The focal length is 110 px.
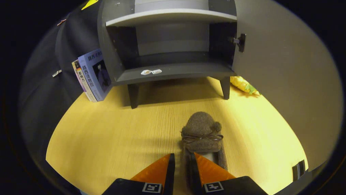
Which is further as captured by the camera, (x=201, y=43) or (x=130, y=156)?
(x=201, y=43)

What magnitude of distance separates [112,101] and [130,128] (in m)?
0.19

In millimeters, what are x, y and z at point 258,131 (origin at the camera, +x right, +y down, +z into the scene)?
(242, 103, 233)

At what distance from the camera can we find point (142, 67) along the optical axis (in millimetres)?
353

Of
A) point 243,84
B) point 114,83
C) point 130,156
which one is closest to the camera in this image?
point 130,156

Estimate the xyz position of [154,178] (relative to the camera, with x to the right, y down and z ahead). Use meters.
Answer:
(-0.019, 0.082, 0.074)

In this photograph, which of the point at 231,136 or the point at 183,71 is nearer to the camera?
the point at 231,136

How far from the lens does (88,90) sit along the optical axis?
40.0 cm

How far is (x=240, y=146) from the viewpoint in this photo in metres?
0.21

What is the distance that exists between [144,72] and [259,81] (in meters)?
0.30

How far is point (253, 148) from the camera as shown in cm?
19.5

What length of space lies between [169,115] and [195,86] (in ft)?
0.64

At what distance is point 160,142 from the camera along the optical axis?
0.26 metres

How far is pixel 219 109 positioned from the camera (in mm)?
330

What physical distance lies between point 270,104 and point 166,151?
42.4cm

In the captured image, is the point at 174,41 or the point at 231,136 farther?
the point at 174,41

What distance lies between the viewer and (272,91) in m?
0.14

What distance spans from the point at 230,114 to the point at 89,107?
556 millimetres

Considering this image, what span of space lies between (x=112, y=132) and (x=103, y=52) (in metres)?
0.26

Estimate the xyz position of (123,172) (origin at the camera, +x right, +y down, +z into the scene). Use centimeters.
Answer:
(-12.1, 19.3, 18.3)

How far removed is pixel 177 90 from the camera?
0.45m

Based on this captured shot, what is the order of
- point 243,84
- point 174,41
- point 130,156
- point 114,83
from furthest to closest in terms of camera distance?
point 174,41 → point 243,84 → point 114,83 → point 130,156

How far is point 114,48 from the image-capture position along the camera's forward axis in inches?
10.27
